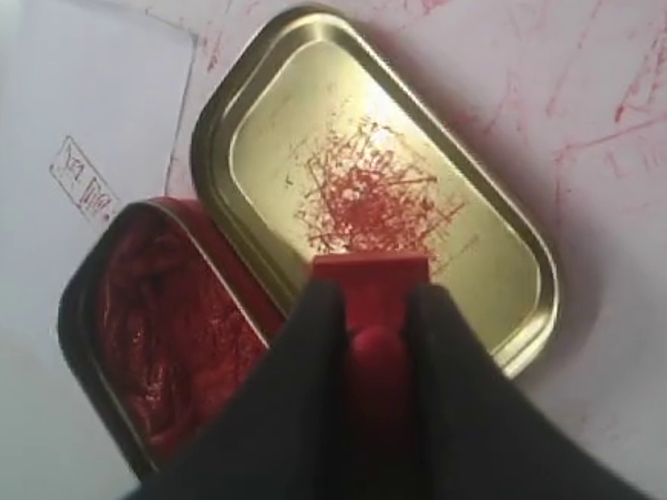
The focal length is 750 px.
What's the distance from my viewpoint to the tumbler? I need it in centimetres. No tumbler in view, so I can't say.
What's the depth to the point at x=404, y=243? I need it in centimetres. About 23.2 cm.
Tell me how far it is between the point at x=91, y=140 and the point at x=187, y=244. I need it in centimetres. 7.6 cm
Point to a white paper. x=83, y=144
